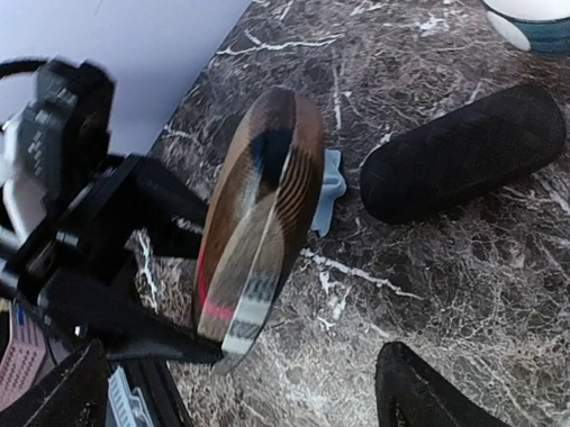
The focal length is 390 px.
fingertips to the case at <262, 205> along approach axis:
1.1 in.
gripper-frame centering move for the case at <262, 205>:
Right by 0.2 in / up by 1.4 in.
